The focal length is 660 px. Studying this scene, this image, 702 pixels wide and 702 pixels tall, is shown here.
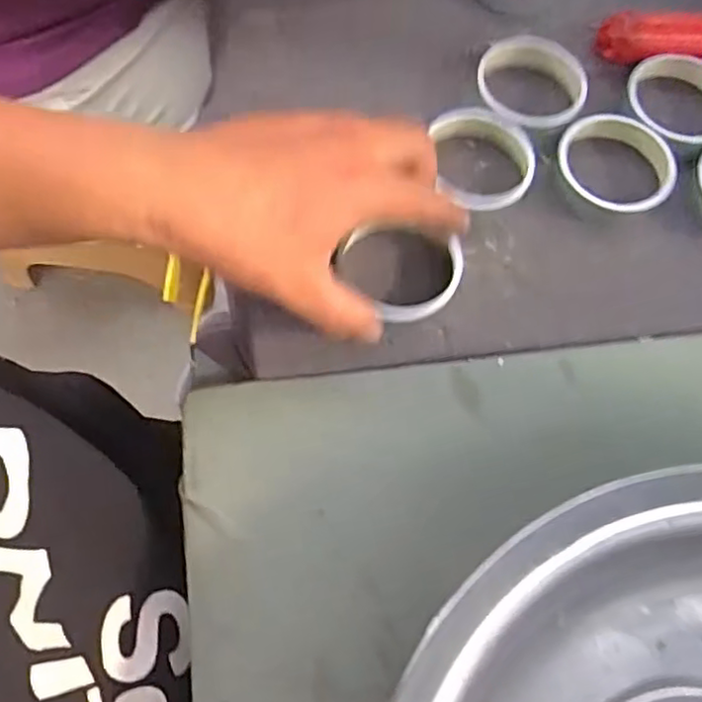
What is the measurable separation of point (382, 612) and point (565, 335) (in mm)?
172

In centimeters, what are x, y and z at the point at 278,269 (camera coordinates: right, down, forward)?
(-3.2, -3.6, 28.8)

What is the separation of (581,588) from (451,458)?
89 millimetres

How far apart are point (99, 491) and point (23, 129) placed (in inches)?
6.58

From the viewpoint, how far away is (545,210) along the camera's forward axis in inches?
14.64

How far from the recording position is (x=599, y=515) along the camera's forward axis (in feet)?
0.87

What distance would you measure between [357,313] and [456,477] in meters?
0.10

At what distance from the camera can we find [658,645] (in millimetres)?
295

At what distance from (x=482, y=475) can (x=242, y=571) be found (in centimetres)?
12.7

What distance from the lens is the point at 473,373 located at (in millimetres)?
348

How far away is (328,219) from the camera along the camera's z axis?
28.9cm

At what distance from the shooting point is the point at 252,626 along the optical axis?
0.30 meters

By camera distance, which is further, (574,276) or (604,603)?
(574,276)

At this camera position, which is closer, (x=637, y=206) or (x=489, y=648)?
(x=489, y=648)

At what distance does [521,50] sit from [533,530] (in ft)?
0.93

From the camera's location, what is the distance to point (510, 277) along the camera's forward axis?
0.36 metres

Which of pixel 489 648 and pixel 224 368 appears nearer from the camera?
pixel 489 648

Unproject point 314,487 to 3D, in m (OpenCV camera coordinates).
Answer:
(-0.018, 0.069, 0.330)

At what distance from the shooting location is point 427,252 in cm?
36.7

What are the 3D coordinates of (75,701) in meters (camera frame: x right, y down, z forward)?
(-0.099, 0.126, 0.236)

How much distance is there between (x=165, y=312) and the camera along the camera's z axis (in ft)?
3.68

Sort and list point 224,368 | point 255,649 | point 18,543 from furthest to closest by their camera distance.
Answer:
point 224,368
point 255,649
point 18,543

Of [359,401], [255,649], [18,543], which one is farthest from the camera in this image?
[359,401]
